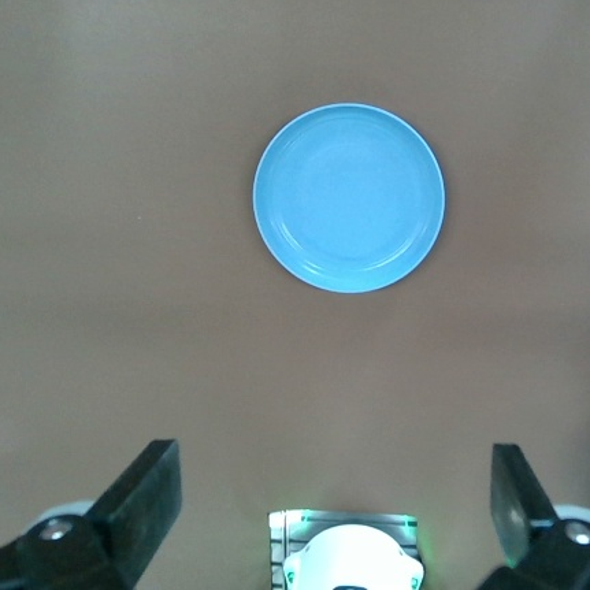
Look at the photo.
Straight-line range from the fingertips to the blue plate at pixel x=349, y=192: 17 in.
